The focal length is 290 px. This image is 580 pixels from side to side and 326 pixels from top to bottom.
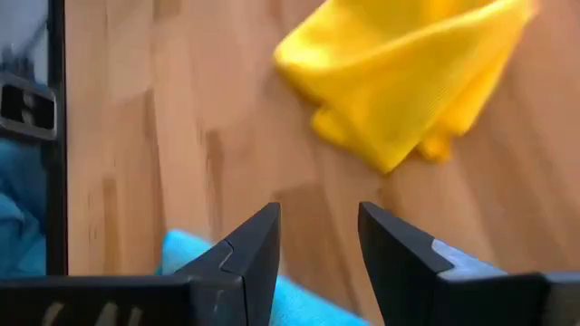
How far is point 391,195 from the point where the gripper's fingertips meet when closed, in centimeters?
10.5

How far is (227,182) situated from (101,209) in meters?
0.113

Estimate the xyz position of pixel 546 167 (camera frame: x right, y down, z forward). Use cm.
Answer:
(15.8, 0.2, 18.3)

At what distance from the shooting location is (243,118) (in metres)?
0.234

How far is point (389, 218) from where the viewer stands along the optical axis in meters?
0.089

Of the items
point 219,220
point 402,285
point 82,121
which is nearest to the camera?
point 402,285

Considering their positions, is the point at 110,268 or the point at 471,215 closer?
the point at 471,215

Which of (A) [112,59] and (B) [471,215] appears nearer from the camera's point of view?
(B) [471,215]

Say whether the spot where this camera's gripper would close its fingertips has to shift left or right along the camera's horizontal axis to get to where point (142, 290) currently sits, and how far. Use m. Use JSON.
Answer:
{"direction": "left", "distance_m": 0.029}

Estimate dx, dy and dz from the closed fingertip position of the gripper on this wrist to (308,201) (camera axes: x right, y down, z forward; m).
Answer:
(0.000, 0.008, 0.100)

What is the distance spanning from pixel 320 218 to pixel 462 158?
4.06 inches

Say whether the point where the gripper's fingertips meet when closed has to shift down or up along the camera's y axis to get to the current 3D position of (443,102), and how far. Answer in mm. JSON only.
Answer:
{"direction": "up", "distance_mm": 57}

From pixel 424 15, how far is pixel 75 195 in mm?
308

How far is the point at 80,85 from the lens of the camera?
280 mm

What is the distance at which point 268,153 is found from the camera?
0.223 m

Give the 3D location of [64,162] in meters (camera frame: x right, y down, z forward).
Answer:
(-0.206, -0.001, 0.262)

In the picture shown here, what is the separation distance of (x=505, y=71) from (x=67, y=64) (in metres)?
0.383

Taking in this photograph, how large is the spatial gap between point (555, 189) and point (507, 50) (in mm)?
91

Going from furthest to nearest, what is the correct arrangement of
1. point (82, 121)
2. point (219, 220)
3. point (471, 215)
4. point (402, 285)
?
point (82, 121) → point (219, 220) → point (471, 215) → point (402, 285)

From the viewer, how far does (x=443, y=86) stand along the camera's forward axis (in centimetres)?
18.2

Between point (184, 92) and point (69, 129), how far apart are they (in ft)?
0.391

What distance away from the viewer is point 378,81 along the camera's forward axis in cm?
19.6

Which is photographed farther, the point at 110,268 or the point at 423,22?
the point at 110,268

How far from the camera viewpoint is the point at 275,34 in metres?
0.246

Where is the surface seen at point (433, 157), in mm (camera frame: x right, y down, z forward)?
(93, -4, 197)

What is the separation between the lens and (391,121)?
198 millimetres

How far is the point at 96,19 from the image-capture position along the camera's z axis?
0.970 feet
